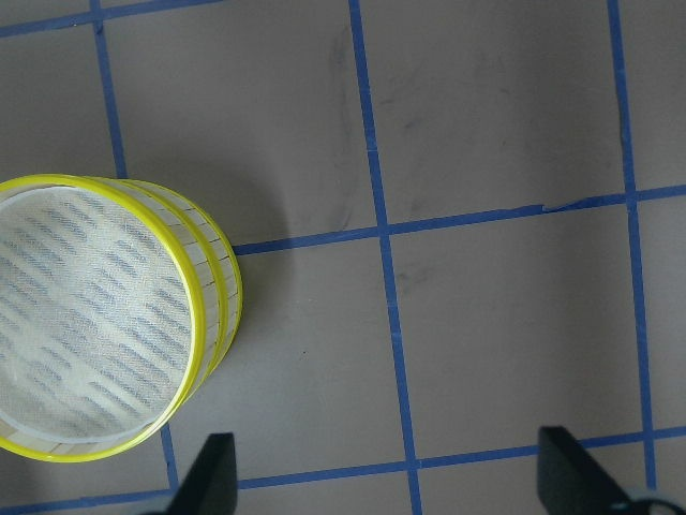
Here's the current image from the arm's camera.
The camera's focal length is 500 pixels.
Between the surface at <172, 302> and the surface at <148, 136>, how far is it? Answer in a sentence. The direct distance between the surface at <148, 136> and the surface at <172, 302> works out to 174 millimetres.
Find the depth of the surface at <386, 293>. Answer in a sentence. The range from the camera to the surface at <386, 293> is 478 millimetres.
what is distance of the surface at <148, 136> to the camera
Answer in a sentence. The surface at <148, 136> is at a depth of 469 millimetres.
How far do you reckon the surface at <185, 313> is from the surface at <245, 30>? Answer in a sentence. Going straight from the surface at <185, 313> to the surface at <245, 30> covers 264 millimetres.
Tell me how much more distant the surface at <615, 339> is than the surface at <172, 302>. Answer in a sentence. The surface at <615, 339> sits deeper in the scene than the surface at <172, 302>, by 82 millimetres.
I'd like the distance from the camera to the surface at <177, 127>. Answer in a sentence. Seen from the camera, the surface at <177, 127> lies at a depth of 467 millimetres.
